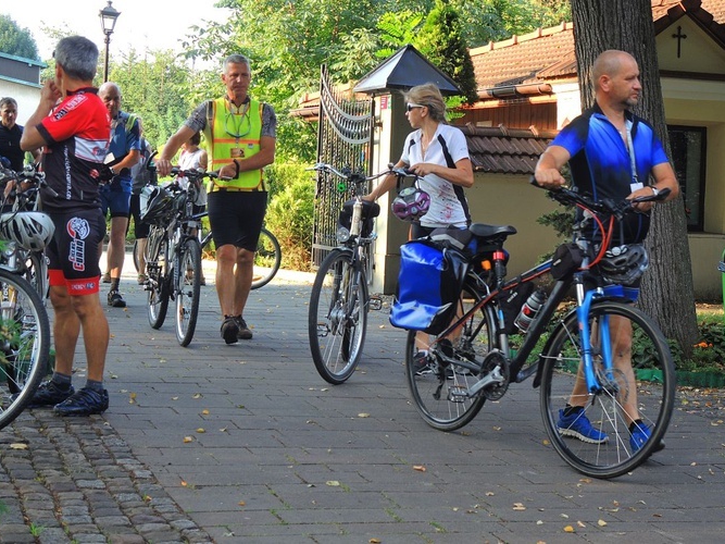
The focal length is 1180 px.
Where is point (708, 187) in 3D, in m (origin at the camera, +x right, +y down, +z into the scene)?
(5.02, -1.22, 17.13)

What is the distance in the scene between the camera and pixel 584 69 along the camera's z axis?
9.47m

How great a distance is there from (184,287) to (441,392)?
10.4 feet

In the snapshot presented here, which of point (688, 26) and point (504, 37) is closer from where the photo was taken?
point (688, 26)

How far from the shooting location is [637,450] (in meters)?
5.37

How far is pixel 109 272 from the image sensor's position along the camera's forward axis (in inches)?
496

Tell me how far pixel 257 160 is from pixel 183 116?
5340 cm

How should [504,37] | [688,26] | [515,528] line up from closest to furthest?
[515,528], [688,26], [504,37]

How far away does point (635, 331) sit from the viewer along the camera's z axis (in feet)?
18.3

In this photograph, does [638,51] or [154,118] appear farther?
[154,118]

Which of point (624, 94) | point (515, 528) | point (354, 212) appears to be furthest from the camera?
point (354, 212)

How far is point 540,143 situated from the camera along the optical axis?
15839 millimetres

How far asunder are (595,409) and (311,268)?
12.4 meters

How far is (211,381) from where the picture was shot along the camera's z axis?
7.59 metres

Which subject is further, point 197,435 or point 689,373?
point 689,373

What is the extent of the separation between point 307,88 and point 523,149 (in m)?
14.1

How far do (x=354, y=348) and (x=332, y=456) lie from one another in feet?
7.30

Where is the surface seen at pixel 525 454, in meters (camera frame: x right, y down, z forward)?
(0.82, 0.92, 5.95)

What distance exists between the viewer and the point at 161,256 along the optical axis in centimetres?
983

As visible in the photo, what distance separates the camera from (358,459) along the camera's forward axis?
565 cm

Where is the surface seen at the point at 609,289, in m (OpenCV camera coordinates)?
(1.21, 0.09, 5.79)

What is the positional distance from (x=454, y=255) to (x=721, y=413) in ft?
7.58

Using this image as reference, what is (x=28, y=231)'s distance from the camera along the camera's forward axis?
19.7ft
